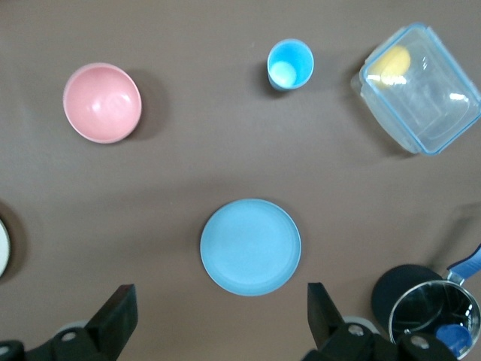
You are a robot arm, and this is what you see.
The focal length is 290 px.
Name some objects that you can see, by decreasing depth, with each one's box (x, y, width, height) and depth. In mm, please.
1. blue plate: [201, 199, 100, 97]; 593 mm
2. white plate: [0, 220, 10, 57]; 573 mm
3. black pot: [371, 265, 109, 94]; 557 mm
4. pink bowl: [63, 63, 78, 81]; 549 mm
5. blue cup: [267, 39, 47, 52]; 531 mm
6. clear plastic container: [352, 23, 129, 132]; 508 mm
7. yellow object: [368, 45, 42, 43]; 495 mm
8. blue plastic object: [436, 324, 37, 33]; 487 mm

